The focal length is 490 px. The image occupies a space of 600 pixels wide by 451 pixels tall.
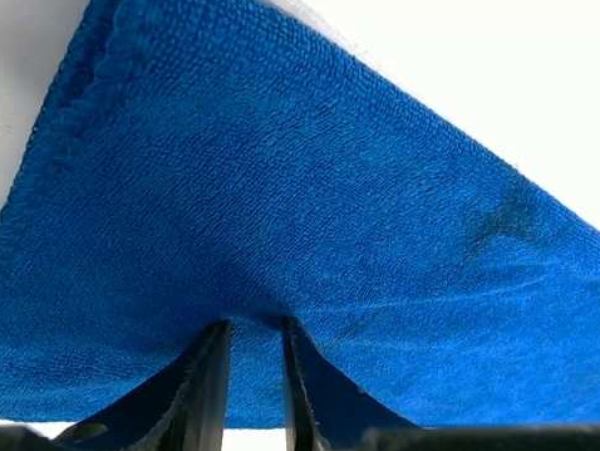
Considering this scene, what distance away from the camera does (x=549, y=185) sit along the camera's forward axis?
147mm

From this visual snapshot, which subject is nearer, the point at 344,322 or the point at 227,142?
the point at 227,142

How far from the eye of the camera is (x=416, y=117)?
11.3 cm

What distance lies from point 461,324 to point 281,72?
127 mm

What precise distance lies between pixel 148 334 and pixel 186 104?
71 millimetres

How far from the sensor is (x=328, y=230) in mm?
132

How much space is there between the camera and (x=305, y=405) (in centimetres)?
8.4

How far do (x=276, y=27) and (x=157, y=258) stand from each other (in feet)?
0.202

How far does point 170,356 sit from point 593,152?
0.137m

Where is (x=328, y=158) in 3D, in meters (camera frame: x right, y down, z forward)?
(0.007, -0.015, 0.115)

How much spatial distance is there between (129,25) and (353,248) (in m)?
0.082

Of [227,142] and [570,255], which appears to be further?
[570,255]

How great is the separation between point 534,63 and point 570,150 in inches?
1.48

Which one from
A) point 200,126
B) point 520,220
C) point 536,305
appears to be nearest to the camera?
point 200,126

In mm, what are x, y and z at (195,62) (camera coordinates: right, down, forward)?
(-19, -30, 90)

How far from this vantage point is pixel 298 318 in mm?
151

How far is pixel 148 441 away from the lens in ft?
0.205

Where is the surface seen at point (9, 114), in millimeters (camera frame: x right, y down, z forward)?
(-50, -19, 82)

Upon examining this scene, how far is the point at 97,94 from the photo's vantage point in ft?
0.289

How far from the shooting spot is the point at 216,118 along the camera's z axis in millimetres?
98

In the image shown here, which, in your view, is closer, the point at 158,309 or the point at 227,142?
the point at 227,142

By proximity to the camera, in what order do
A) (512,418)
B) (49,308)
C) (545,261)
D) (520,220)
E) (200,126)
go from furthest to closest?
1. (512,418)
2. (545,261)
3. (520,220)
4. (49,308)
5. (200,126)

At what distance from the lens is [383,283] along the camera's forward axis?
0.153 metres
